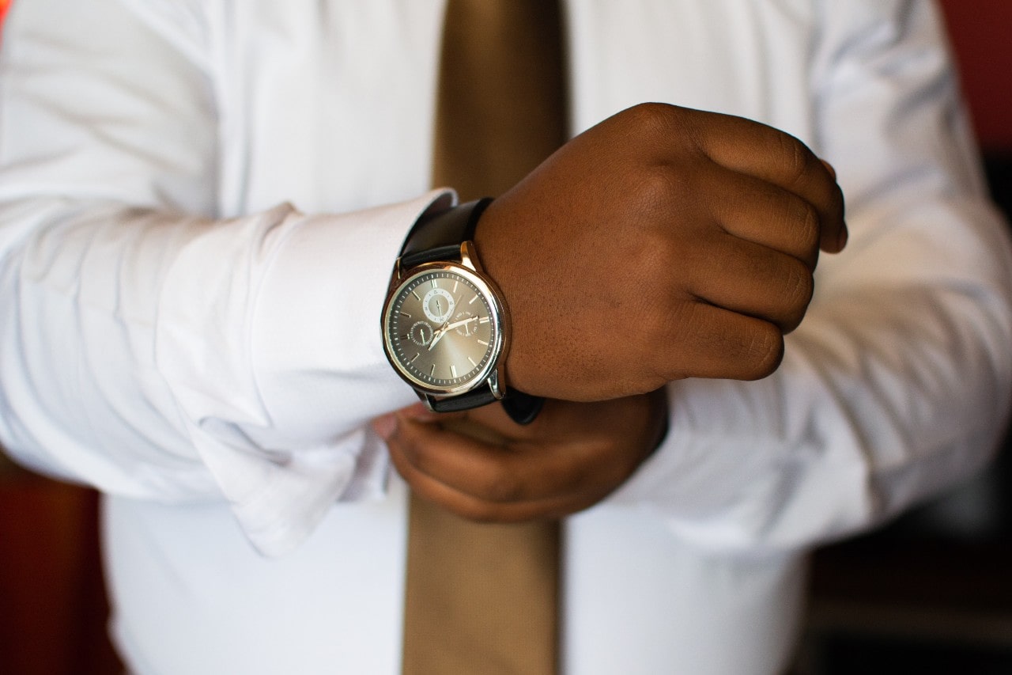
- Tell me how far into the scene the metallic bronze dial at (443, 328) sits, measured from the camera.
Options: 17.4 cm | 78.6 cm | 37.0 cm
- 37.0 cm
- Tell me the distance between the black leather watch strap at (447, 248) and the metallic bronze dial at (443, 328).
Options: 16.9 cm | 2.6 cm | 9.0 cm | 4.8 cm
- 2.6 cm
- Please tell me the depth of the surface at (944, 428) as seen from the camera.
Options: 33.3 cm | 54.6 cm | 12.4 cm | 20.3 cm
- 54.6 cm
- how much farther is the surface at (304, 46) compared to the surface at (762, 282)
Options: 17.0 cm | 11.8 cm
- 17.0 cm
